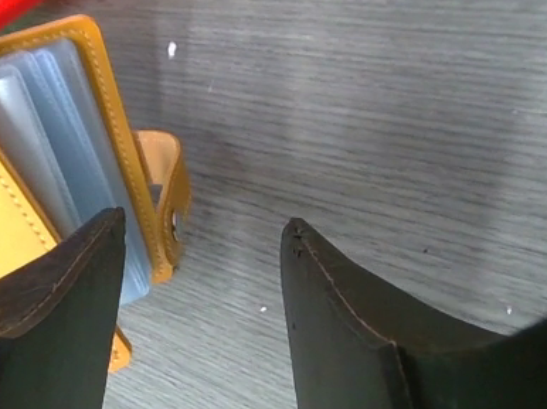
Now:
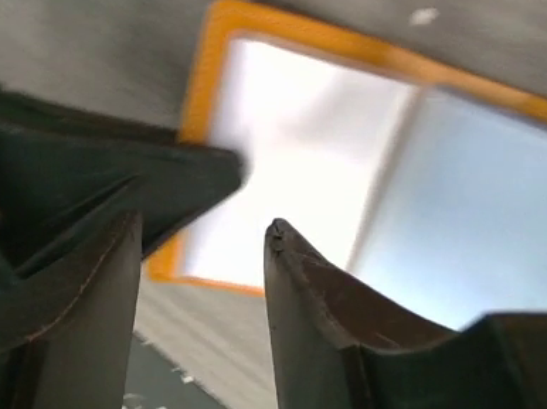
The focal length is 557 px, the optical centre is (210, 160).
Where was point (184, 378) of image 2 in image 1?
out of view
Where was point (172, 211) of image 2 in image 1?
out of view
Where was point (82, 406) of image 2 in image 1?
on the gripper
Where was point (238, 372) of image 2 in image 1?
out of view
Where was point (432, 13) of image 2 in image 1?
[174, 46]
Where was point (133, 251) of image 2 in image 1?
on the gripper
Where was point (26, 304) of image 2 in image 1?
on the gripper
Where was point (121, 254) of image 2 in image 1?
on the gripper
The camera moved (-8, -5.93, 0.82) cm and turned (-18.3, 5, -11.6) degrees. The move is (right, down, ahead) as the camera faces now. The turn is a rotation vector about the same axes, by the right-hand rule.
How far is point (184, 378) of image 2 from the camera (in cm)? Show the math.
Same point in image 1: out of view, so can't triangulate
Depth by eye ≈ 26.6 cm
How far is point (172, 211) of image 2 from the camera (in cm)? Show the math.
Same point in image 1: out of view, so can't triangulate
Depth by eye ≈ 18.0 cm
